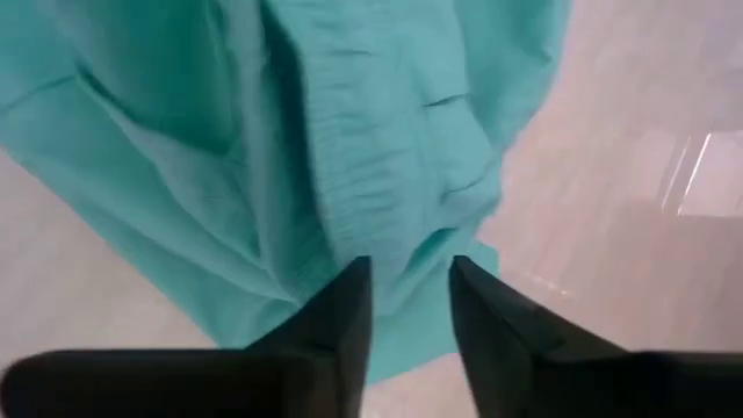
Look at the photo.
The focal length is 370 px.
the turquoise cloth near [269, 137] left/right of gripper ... left
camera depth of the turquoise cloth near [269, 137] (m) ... 0.128
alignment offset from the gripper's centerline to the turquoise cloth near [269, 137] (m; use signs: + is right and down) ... (-0.047, -0.034)
